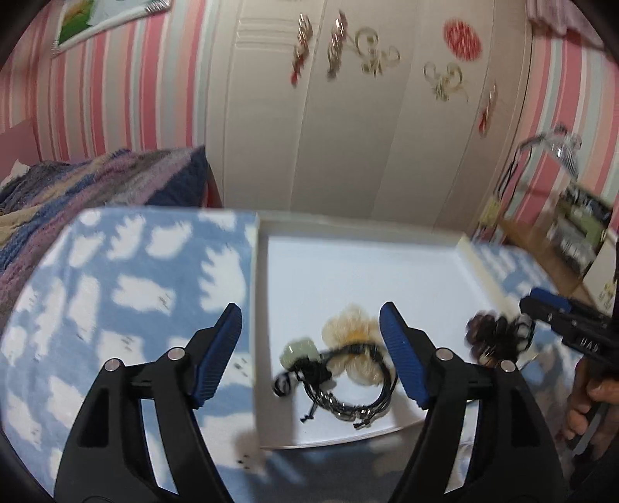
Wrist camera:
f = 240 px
Operator: Tell me the distance from the camera to point 440,195.
Robot: The depth is 1.103 meters.
Operator: How much distance separates the camera from point 348,430?
Robot: It's 0.142 meters away.
Operator: Guess how far point 366,183 is from the lens.
Robot: It's about 1.059 meters away.
Operator: Estimate how far point 348,430 lies from point 440,195 in the physical scene.
Robot: About 1.234 meters apart.
